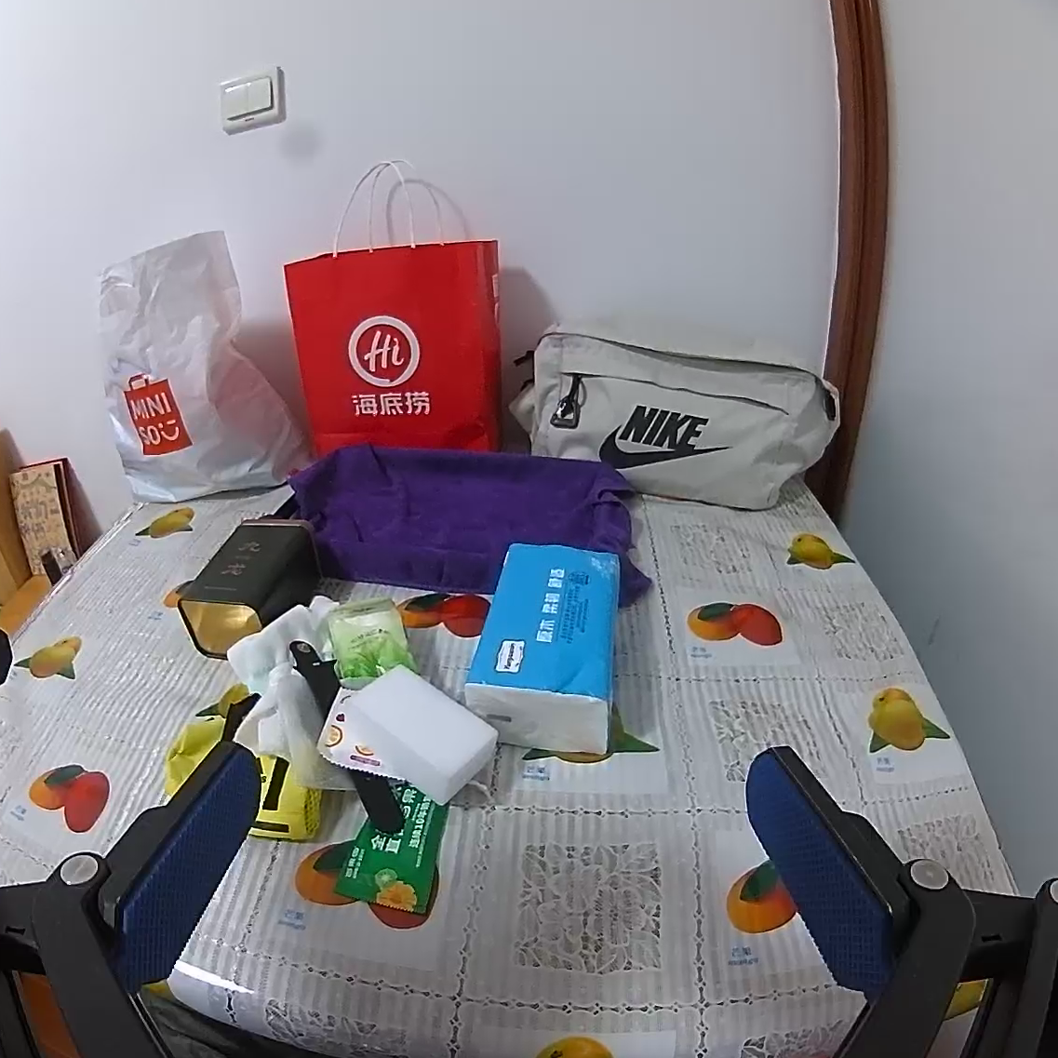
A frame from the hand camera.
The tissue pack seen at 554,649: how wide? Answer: 8.7 centimeters
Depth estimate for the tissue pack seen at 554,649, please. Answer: 35.4 centimeters
